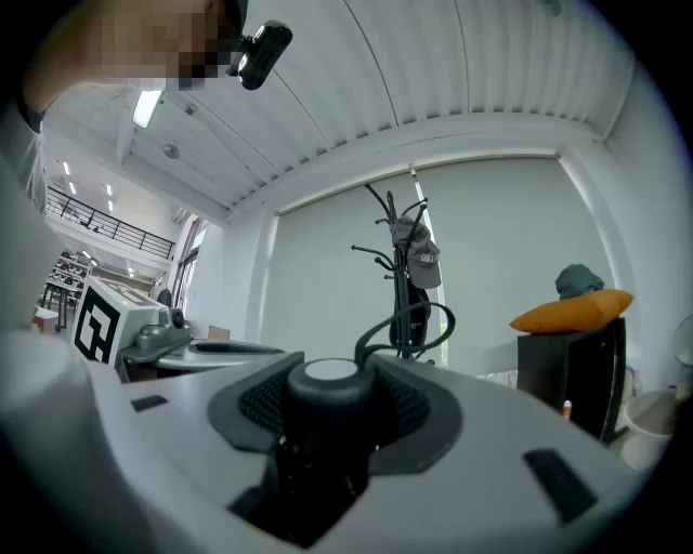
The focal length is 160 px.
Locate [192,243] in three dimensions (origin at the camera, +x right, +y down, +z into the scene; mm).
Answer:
(-4289, -964, 3667)

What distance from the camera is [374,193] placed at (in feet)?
1.983

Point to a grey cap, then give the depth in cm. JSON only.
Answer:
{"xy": [419, 256], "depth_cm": 52.1}

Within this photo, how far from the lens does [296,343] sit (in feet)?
4.530

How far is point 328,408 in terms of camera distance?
74mm

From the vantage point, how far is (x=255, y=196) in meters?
1.927

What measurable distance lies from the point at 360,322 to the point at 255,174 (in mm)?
2092

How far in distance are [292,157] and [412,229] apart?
177.6cm

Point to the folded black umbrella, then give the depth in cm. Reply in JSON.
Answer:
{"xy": [409, 319], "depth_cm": 51.3}

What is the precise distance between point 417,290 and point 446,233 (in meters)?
0.847

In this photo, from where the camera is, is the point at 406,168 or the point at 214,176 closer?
the point at 406,168

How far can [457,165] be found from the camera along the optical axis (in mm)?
1164

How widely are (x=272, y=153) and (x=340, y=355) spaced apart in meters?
2.134

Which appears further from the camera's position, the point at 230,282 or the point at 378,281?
the point at 230,282

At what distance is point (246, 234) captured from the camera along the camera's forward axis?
1.891m

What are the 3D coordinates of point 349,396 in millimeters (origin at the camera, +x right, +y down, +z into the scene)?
(4, 65, 78)

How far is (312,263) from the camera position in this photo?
1539 millimetres

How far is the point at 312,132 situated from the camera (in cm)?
130.2

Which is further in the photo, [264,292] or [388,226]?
[264,292]
